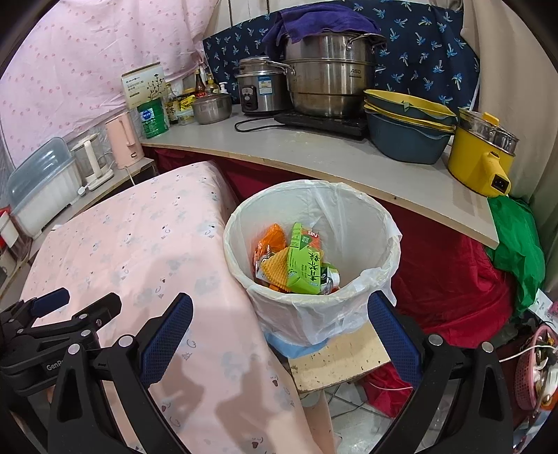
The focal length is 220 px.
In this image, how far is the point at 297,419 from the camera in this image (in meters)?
0.147

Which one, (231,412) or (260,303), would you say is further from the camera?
(260,303)

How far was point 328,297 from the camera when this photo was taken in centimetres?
21.0

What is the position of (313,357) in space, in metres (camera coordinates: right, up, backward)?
(0.068, -0.254, -0.392)

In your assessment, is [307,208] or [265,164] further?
[265,164]

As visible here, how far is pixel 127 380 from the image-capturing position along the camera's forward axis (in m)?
0.044

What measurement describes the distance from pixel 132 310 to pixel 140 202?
0.304m

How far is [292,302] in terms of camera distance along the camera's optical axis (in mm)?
213

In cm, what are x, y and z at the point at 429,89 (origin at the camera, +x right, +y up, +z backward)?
(50.2, 48.8, -46.9)

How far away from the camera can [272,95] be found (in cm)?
69.9

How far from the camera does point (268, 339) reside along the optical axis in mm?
304

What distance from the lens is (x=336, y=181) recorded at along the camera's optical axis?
1.226 ft

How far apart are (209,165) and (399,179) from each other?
484 mm

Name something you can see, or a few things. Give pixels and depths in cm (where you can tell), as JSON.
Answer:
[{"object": "curved counter", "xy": [314, 154], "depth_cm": 45.0}, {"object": "rice cooker", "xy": [260, 91], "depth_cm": 68.1}, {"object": "pink-clothed table", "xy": [140, 244], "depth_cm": 32.4}, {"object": "yellow electric pot", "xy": [481, 154]}, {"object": "steel steamer pot", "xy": [328, 80], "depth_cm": 45.3}, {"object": "green drink carton", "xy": [305, 269], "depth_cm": 32.8}]

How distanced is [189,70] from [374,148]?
1254 millimetres

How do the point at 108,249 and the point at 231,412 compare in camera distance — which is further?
the point at 108,249

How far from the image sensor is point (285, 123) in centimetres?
59.8

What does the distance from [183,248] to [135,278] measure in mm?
93
